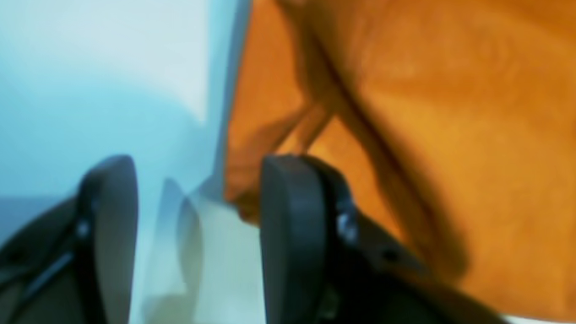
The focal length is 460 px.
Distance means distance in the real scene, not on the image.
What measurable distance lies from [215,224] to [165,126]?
0.035 meters

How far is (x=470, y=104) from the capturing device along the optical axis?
0.528 feet

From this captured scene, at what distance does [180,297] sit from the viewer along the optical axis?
0.478ft

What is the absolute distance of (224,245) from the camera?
0.486 ft

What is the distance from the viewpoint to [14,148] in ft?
0.431

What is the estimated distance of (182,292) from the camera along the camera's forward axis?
14.6 cm

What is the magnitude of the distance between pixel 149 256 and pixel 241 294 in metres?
0.033

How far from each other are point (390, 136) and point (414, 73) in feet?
0.071

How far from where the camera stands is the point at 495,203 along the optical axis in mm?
160

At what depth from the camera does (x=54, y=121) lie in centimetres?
13.4

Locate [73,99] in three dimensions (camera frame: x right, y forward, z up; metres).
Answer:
(-0.066, 0.135, 0.019)

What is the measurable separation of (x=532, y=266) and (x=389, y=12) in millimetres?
96

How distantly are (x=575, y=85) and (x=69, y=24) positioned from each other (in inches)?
6.33

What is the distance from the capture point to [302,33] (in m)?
0.152

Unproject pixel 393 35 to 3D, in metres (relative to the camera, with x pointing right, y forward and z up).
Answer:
(0.031, 0.154, 0.038)

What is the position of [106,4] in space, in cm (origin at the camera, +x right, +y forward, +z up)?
(-5.5, 13.7, 4.8)

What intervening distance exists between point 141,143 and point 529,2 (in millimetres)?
129

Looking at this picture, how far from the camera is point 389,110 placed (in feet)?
0.490
